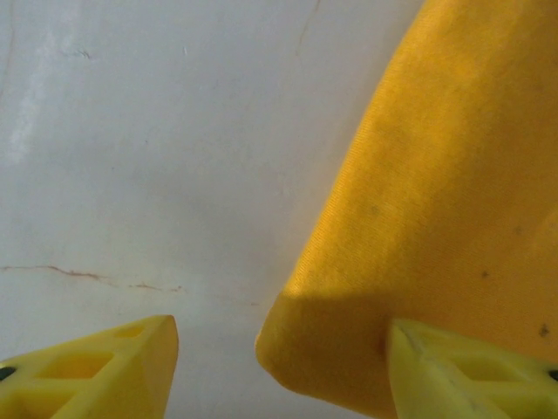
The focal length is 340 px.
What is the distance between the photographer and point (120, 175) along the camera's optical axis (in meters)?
0.092

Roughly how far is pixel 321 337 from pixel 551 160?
0.269 feet

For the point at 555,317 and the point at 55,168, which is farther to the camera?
the point at 555,317

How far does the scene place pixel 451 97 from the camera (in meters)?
0.088

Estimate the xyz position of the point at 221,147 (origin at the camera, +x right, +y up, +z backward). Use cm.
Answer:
(-1.5, 1.7, -9.3)

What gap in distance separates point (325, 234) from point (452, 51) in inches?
2.27

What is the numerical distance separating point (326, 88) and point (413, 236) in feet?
0.151

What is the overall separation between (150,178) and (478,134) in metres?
0.088

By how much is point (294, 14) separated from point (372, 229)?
5.9 centimetres

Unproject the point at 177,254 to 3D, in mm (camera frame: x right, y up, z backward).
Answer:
(-30, -13, -101)

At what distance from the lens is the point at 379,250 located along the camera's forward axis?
94 mm

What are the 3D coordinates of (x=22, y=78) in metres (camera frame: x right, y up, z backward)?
(-0.061, 0.031, -0.081)

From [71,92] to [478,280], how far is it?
0.123 metres

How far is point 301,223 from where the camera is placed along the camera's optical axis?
10.3 centimetres

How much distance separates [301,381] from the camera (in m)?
0.102

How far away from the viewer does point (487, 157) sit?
0.298 feet

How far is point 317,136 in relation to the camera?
9.5 cm

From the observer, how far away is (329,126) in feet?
0.310

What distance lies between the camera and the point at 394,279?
3.76 inches

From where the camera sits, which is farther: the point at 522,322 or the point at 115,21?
the point at 522,322

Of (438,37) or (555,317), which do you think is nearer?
(438,37)
